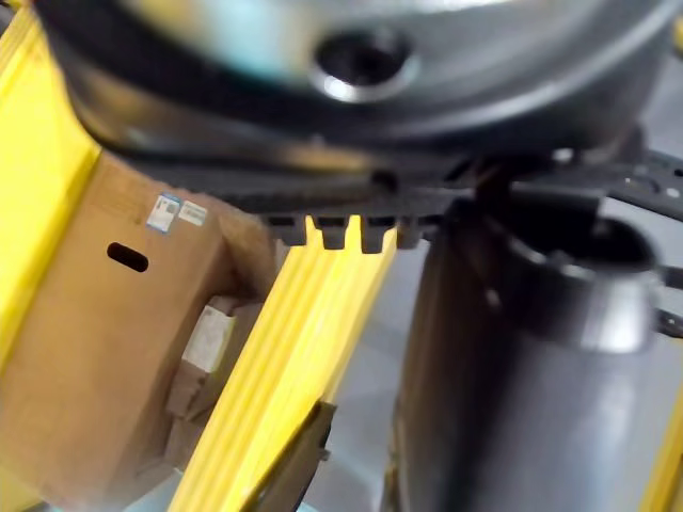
How much larger is the depth of the spot at (280, 318) than that of the spot at (476, 494)? Measure in centimeters. Round it. Just the number.

23

What depth does the camera see the spot at (49, 346) at? Measure in centimeters. Round it. Just the number.

54

The spot at (304, 316) is how far from the camera? Measure in centimeters. Round it. Just the number.

28

distance camera the spot at (223, 473)
Measure in centimeters. Round it. Just the number.

28

I want to know how far the spot at (84, 387) is from the camera. Measure in centimeters. Round it. Just the number.

52

Estimate the distance from the camera to the spot at (184, 305). Measure in centimeters. Round it. Just the number.

48

